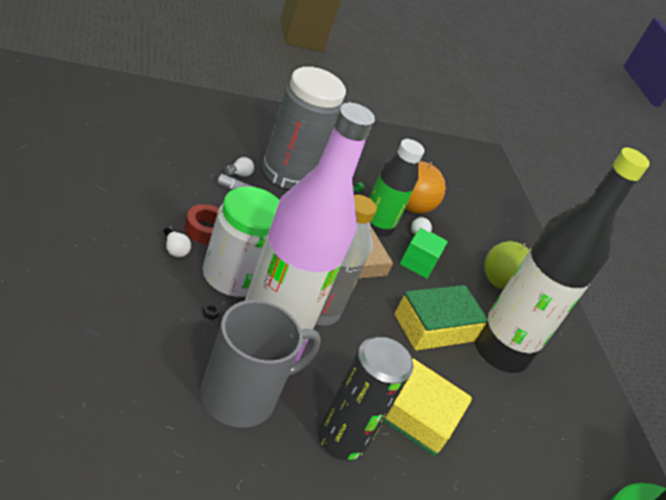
depth of the bulb @ (177, 242)	89 cm
depth of the jar @ (302, 126)	99 cm
viewer distance to the bottle @ (556, 271)	83 cm
closer one (pixel (501, 275), pixel (225, 347))	pixel (225, 347)
pixel (339, 132) or pixel (138, 200) nearer camera	pixel (339, 132)
